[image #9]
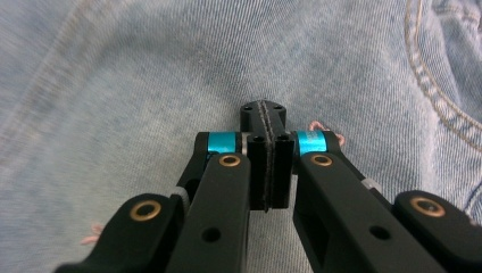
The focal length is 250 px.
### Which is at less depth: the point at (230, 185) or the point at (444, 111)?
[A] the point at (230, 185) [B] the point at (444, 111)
A

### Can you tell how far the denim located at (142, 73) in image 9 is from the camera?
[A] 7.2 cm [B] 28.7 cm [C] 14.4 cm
C

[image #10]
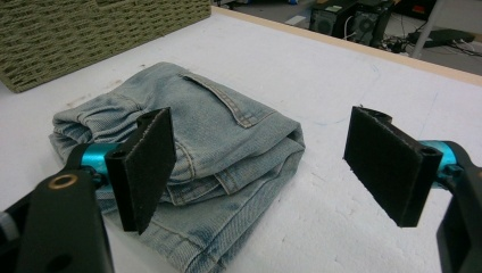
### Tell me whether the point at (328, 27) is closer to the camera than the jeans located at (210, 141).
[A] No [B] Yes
A

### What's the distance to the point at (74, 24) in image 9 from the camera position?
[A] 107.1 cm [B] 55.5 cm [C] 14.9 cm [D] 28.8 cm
C

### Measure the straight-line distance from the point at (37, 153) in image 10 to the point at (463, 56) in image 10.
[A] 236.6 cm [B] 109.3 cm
A

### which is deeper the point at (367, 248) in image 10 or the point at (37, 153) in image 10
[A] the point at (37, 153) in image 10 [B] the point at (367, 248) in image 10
A

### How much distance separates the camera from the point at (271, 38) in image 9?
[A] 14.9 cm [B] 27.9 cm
A

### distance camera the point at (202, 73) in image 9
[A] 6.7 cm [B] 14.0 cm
B

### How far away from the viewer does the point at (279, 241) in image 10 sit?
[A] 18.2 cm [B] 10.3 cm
A

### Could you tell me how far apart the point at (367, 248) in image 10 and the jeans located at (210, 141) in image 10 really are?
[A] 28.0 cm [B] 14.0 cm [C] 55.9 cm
B

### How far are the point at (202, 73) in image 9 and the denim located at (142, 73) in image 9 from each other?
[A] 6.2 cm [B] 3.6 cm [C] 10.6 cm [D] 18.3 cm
B

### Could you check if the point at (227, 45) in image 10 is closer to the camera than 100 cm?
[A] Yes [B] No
A

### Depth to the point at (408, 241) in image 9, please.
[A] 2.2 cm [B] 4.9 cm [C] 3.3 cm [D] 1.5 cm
B

